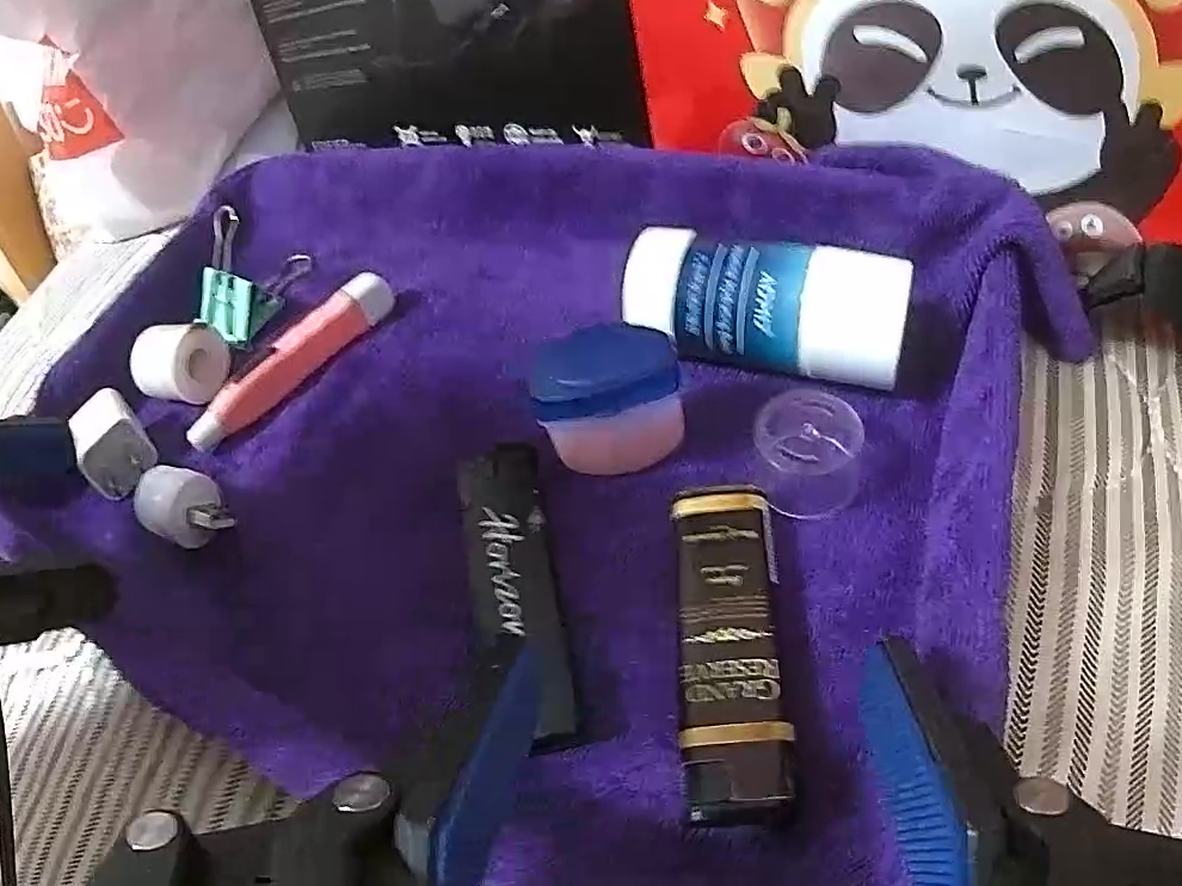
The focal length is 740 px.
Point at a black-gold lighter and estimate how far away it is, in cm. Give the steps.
Position in the image: (734, 650)
Edge pixels: (679, 659), (779, 655)
Size in pixels = √((779 - 679)² + (659 - 655)²) = 100 px
True size ≈ 2.1 cm
Distance from the camera = focal length · true size / size in pixels = 740 · 2.1 / 100 = 15.5 cm
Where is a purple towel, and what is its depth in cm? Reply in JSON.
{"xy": [401, 559], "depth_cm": 18.0}
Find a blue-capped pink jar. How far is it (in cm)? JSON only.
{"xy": [609, 411], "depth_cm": 16.9}
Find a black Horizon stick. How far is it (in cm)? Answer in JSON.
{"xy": [515, 585], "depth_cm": 16.1}
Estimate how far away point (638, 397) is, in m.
0.169
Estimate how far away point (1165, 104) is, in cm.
17.1
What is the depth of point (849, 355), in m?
0.182
